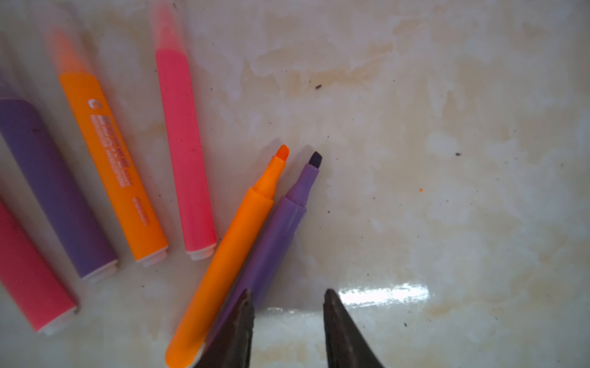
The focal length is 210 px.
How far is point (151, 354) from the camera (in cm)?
11.7
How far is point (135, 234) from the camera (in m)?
0.103
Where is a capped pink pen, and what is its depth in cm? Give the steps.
Pixel: (183, 153)
Opposite edges: (167, 131), (198, 126)
Span in the image = √((198 - 167)² + (131 - 126)²) = 31 px
Actual span ≈ 1.5 cm
Depth = focal length · actual span / span in the image = 210 · 1.5 / 31 = 10.2 cm
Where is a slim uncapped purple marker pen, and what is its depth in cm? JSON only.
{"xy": [277, 223], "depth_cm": 10.2}
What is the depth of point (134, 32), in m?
0.113
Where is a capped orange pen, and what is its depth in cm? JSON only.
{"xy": [111, 165], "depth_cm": 10.2}
